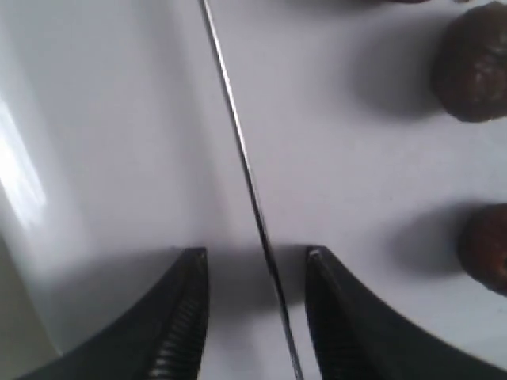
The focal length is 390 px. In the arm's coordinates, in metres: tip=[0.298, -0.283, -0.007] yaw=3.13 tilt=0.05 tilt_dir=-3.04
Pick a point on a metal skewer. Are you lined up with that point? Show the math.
Metal skewer: at (242, 158)
Where the gripper would land: (256, 266)
Error right in the image ~ -0.004 m
Error up in the image ~ 0.036 m
Image right, in the arm's axes = (cos(yaw), sin(yaw)) = (cos(3.13), sin(3.13)) = (-1.000, 0.012)
Image up, in the arm's axes = (-sin(yaw), cos(yaw)) = (-0.012, -1.000)
Move = error right * image right + error up * image up = -0.004 * (-1.000, 0.012) + 0.036 * (-0.012, -1.000) = (0.004, -0.036) m
Goal = tip + move = (0.298, -0.283) + (0.004, -0.036) = (0.302, -0.319) m
Distance to move = sqrt(0.004**2 + (-0.036)**2) = 0.036 m
Lined up (within 0.02 m)? 0.036 >= 0.02, so no
